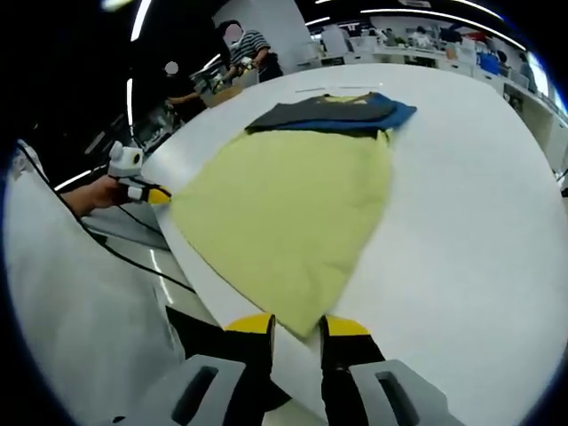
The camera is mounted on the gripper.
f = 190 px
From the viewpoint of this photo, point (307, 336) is 11.4 centimeters away.
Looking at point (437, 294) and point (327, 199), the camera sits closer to point (437, 294).
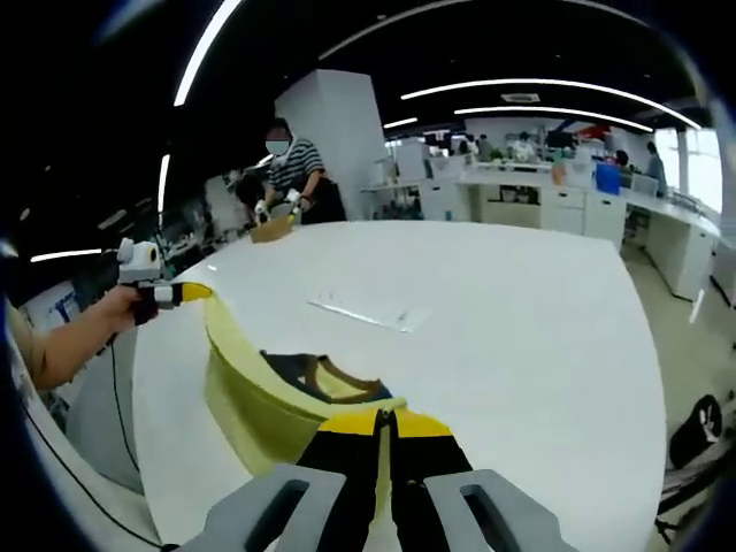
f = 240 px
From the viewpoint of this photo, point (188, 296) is 29.7 centimeters away.
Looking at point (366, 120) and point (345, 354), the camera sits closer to point (345, 354).
